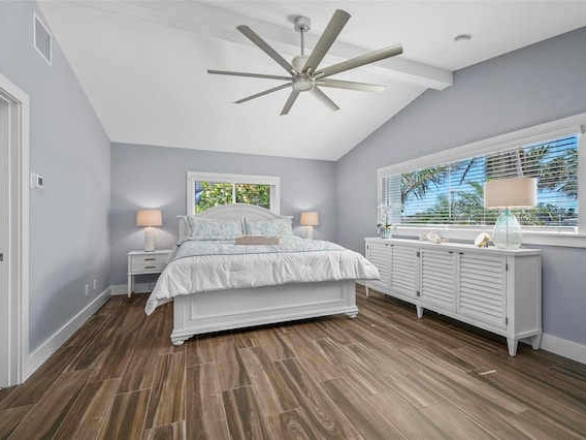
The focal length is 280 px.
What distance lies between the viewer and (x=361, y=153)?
5.06 m

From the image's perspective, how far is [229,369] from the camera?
2099mm

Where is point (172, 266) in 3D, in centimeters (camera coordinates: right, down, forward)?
(-110, 43, 249)

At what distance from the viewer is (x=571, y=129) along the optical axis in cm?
239

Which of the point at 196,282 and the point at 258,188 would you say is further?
the point at 258,188

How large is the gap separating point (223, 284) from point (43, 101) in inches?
85.4

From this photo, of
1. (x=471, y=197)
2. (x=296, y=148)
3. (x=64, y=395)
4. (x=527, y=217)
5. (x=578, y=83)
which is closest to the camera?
(x=64, y=395)

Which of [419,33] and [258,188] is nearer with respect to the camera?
[419,33]

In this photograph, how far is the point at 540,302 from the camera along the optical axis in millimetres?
2544

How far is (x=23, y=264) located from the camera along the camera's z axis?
1.89 m

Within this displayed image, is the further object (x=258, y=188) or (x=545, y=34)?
(x=258, y=188)

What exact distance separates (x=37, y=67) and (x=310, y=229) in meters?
4.19

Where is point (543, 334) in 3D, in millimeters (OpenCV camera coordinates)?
(2210, 1009, 2541)

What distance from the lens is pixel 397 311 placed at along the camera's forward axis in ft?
11.5

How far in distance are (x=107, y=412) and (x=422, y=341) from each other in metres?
2.52

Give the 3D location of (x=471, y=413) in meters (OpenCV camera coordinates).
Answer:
(1.04, 1.13, 1.66)

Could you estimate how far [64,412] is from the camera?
5.21 feet

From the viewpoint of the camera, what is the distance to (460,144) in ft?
10.9

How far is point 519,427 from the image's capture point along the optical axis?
5.10 feet

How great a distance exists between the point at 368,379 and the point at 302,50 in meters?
2.72

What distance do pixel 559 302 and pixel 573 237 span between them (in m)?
0.57

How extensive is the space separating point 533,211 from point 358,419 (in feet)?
8.50

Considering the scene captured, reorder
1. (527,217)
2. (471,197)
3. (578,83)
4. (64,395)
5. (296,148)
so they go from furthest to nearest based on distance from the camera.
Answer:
1. (296,148)
2. (471,197)
3. (527,217)
4. (578,83)
5. (64,395)
